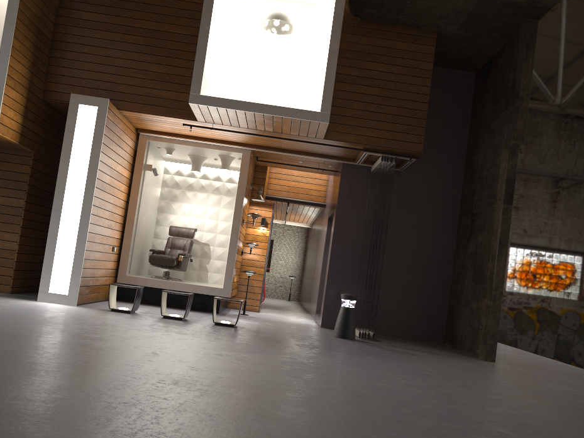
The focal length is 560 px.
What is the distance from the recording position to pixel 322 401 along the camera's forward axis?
3.89 m

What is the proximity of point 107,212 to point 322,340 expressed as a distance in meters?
4.00

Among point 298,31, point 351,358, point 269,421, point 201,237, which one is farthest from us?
point 201,237

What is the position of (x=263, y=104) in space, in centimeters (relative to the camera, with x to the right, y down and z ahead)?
(-41, -161, 794)

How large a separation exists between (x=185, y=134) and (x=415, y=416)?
7.22 meters

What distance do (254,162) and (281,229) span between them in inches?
325

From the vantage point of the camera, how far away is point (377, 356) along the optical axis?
687cm

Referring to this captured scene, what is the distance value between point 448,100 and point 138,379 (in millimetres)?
8404

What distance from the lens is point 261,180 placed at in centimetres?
1181

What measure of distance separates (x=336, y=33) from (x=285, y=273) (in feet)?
40.2

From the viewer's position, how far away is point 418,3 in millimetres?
8332

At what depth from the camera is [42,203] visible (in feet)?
30.3

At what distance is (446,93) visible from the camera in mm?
10457

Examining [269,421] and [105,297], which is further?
[105,297]

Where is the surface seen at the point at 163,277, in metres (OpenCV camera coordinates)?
(-2.46, 1.12, 10.66)

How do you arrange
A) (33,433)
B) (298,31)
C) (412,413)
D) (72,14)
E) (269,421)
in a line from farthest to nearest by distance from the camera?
(298,31), (72,14), (412,413), (269,421), (33,433)

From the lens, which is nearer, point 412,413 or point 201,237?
point 412,413

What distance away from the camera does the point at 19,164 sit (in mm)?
8702

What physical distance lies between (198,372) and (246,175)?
6.05 m

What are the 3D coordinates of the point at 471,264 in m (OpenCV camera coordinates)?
(2.98, 0.76, 9.21)

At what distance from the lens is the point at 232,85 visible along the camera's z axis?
31.9ft

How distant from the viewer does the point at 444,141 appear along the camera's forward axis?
1037 centimetres

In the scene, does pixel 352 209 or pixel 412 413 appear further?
pixel 352 209
